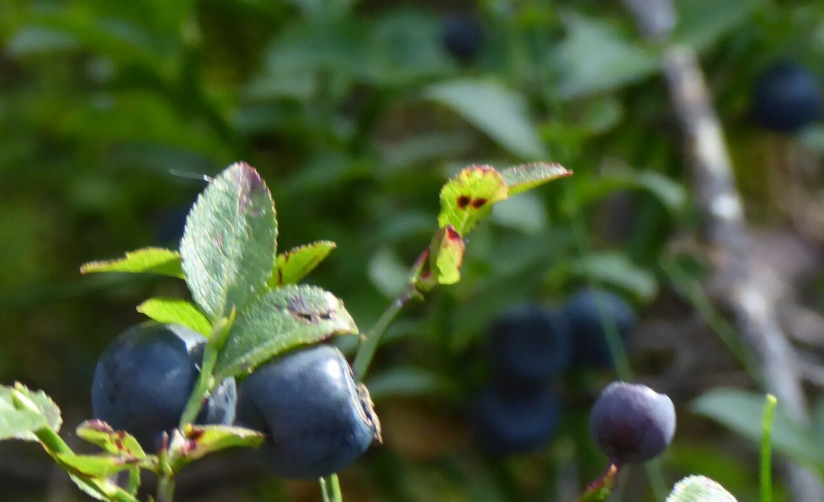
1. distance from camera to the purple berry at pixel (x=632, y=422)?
9cm.
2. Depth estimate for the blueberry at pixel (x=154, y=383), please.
8cm.
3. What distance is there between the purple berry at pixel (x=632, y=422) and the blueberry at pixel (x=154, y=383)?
3cm.
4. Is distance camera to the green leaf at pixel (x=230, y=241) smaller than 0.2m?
Yes.
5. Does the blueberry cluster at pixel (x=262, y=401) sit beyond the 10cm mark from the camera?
No.
